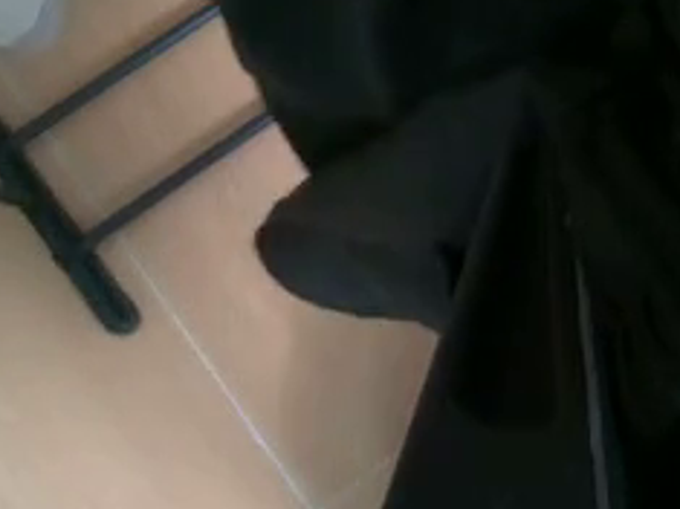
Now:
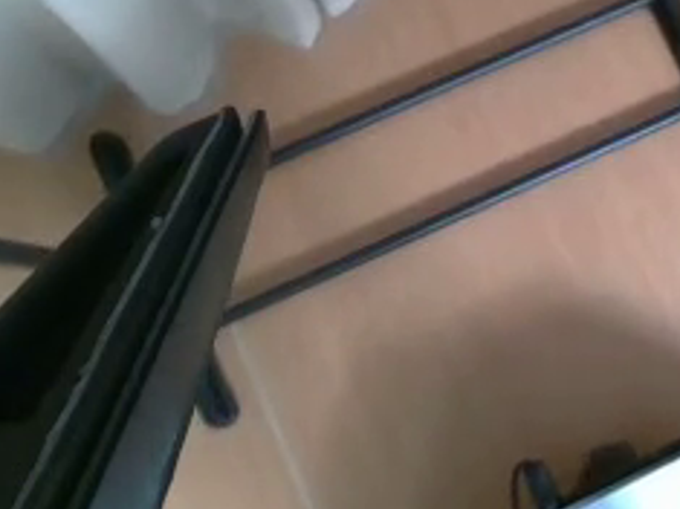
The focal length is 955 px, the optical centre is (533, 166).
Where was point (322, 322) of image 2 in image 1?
[207, 220]
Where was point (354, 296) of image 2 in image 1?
[233, 189]
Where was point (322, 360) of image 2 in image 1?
[214, 255]
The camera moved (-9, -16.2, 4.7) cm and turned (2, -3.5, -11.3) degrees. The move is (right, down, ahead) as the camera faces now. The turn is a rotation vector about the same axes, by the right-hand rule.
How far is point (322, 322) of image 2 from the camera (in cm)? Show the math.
In image 1: (207, 220)
Lens distortion: small
With the camera's turn undone = (207, 220) rotated by (-2, 3.5, 11.3) degrees = (263, 194)
Parallax in y = 194 - 322 = -128 px
Pixels from centre = 194 - 166 = 28 px
Depth = (focal length * move down - pixels from centre * move ahead) / parallax = (955 * (-16.2) - 28 * 4.7) / (-128) = (-15471 - 131.6) / (-128) = -15602.6 / (-128) = 121.9 cm
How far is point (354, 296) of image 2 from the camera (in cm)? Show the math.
In image 1: (233, 189)
Lens distortion: small
With the camera's turn undone = (233, 189) rotated by (-2, 3.5, 11.3) degrees = (294, 169)
Parallax in y = 169 - 296 = -127 px
Pixels from centre = 169 - 166 = 3 px
Depth = (focal length * move down - pixels from centre * move ahead) / parallax = (955 * (-16.2) - 3 * 4.7) / (-127) = (-15471 - 14.1) / (-127) = -15485.1 / (-127) = 121.9 cm
